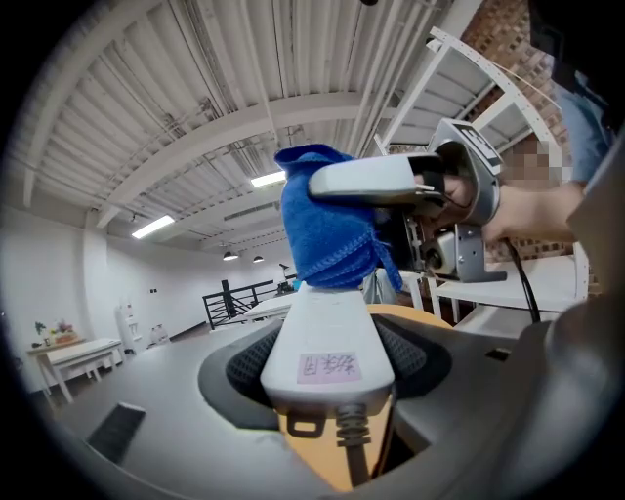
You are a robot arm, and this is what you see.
(1) Which is farther out, the white power strip at (327, 332) or the spot at (244, 131)? Reply in plain English.
Solution: In terms of distance to the camera, between the white power strip at (327, 332) and the spot at (244, 131) the larger belongs to the spot at (244, 131).
(2) Which is farther out, the spot at (416, 263) or the spot at (318, 137)? Reply in plain English.
Solution: In terms of distance to the camera, between the spot at (416, 263) and the spot at (318, 137) the larger belongs to the spot at (318, 137).
(3) Which is farther out, the spot at (236, 269) or the spot at (353, 212)? Reply in plain English.
Solution: In terms of distance to the camera, between the spot at (236, 269) and the spot at (353, 212) the larger belongs to the spot at (236, 269).
(4) Which is farther out, the spot at (385, 194) or the spot at (245, 179)? Reply in plain English.
Solution: In terms of distance to the camera, between the spot at (385, 194) and the spot at (245, 179) the larger belongs to the spot at (245, 179).
(5) Estimate the distance that separates the spot at (245, 179) and the white power strip at (327, 332). Reply in plain English.
Solution: As the crow flies, the spot at (245, 179) to the white power strip at (327, 332) is 2.999 m.
(6) Please compute the straight-line distance between the spot at (318, 137) and the spot at (385, 194). Reply in plain English.
Solution: The real-world distance between the spot at (318, 137) and the spot at (385, 194) is approximately 2.512 m.
(7) Tell me how far it is between the spot at (416, 263) and the spot at (244, 131). Reply in plain English.
Solution: The distance of the spot at (416, 263) from the spot at (244, 131) is about 1.886 m.
